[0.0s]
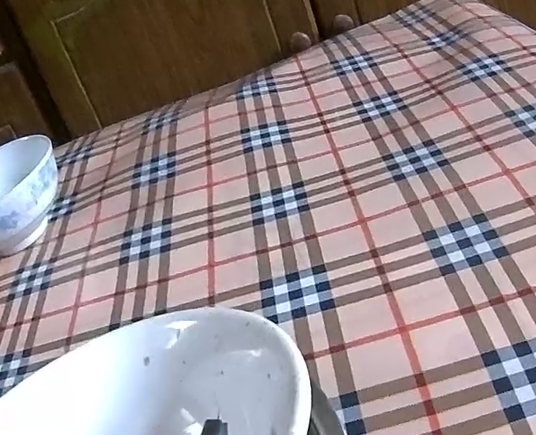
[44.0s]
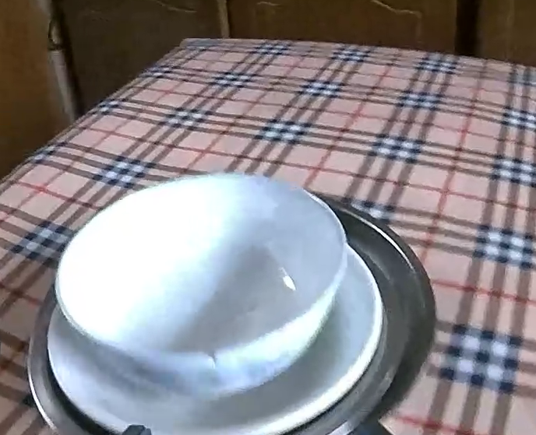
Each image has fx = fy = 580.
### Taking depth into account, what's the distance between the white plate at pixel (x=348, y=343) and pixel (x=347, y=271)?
The straight-line distance between the white plate at pixel (x=348, y=343) and pixel (x=347, y=271) is 3.6 cm.

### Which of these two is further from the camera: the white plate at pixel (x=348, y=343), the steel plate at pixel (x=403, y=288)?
As for the white plate at pixel (x=348, y=343) and the steel plate at pixel (x=403, y=288), the farther away is the steel plate.

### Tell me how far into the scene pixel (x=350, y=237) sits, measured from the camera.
The camera is separated from pixel (x=350, y=237) by 33.6 cm.

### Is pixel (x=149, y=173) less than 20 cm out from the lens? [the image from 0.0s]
No

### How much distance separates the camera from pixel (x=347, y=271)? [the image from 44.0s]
Along the camera's viewing axis, pixel (x=347, y=271) is 25.6 cm out.

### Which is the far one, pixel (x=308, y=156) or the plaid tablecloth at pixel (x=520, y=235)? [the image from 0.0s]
Between pixel (x=308, y=156) and the plaid tablecloth at pixel (x=520, y=235), the one lying at greater depth is pixel (x=308, y=156).

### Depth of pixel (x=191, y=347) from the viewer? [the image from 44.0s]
The estimated depth of pixel (x=191, y=347) from the camera is 27.8 cm.

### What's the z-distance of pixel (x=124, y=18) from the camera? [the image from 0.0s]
Pixel (x=124, y=18) is at a depth of 70.2 cm.

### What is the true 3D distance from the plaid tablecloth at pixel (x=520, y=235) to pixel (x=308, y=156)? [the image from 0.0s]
Pixel (x=308, y=156) lies at a distance from the plaid tablecloth at pixel (x=520, y=235) of about 19.0 cm.

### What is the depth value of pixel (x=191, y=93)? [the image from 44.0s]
The depth of pixel (x=191, y=93) is 59.2 cm.

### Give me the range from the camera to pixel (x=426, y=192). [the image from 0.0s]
The camera depth at pixel (x=426, y=192) is 36.6 cm.

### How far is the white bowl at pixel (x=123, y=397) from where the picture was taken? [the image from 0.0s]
The distance from the camera to the white bowl at pixel (x=123, y=397) comes out to 19.7 cm.

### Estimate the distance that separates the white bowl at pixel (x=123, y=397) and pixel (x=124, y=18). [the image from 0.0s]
In the real scene, the white bowl at pixel (x=123, y=397) and pixel (x=124, y=18) are separated by 61.4 cm, point to point.

